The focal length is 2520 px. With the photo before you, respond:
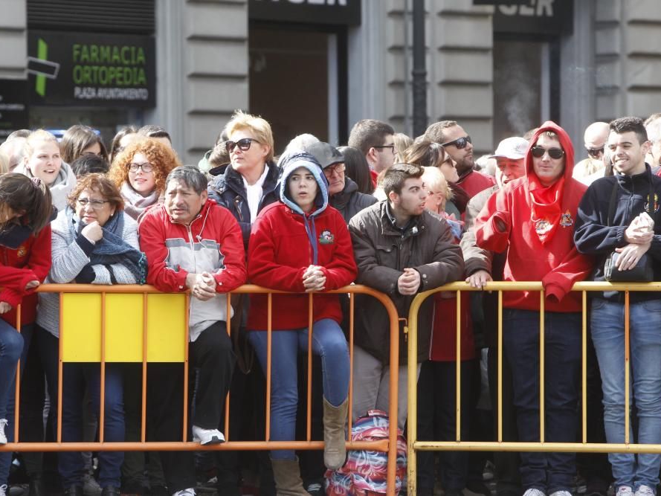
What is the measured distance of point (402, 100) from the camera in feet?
101

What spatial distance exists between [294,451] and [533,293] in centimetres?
155

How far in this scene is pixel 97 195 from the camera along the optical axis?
13.4 meters

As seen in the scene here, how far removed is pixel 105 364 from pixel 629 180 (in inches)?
118

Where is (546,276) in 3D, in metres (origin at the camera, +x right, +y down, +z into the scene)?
(1.15, 0.15, 13.37)

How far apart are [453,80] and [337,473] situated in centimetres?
1797

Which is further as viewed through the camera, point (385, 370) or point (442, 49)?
point (442, 49)

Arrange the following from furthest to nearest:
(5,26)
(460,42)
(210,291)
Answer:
(460,42) → (5,26) → (210,291)

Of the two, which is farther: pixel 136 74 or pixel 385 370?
pixel 136 74

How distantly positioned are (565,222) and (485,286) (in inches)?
26.8

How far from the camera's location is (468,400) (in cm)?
1468

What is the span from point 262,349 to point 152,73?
15.2 meters

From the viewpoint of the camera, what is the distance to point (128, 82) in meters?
28.3

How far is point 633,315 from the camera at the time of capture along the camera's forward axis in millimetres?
13532

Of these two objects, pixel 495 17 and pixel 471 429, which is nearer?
pixel 471 429

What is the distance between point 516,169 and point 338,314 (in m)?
2.49

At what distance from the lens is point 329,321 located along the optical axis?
1345cm

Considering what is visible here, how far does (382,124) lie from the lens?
17799 millimetres

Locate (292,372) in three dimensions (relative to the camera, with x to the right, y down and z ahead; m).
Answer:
(-0.20, 0.66, 13.40)

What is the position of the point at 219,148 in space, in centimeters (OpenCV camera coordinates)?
(-71, -64, 1611)

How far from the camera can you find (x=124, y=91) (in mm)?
28238

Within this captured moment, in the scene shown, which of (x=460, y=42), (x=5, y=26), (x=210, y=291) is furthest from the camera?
(x=460, y=42)

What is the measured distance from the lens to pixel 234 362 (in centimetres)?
1337
